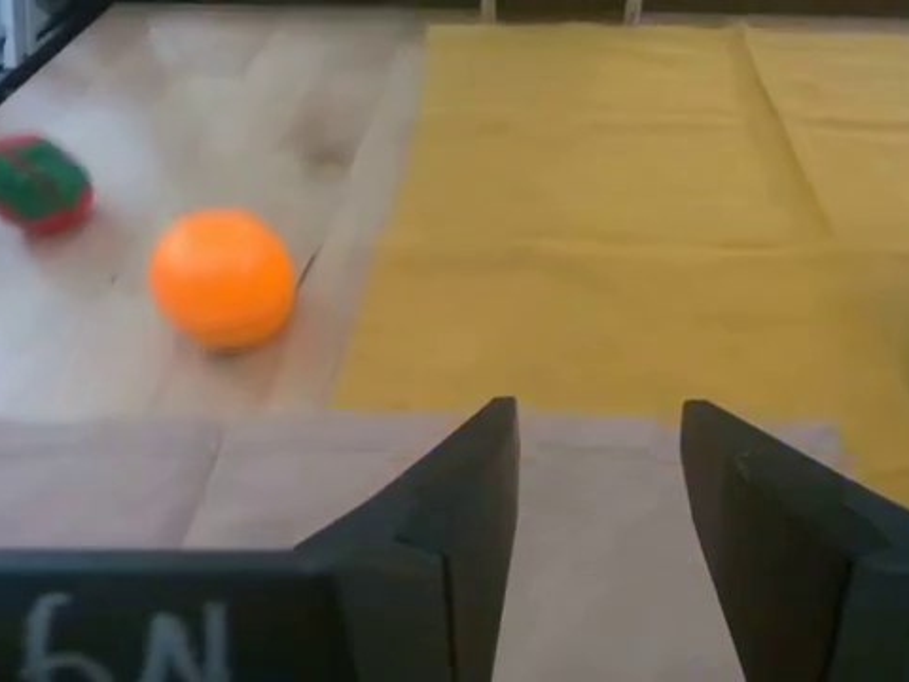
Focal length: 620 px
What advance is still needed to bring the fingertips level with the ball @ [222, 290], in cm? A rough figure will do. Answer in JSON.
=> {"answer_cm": 13}
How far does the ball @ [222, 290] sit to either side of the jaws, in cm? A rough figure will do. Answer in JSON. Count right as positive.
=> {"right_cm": -13}
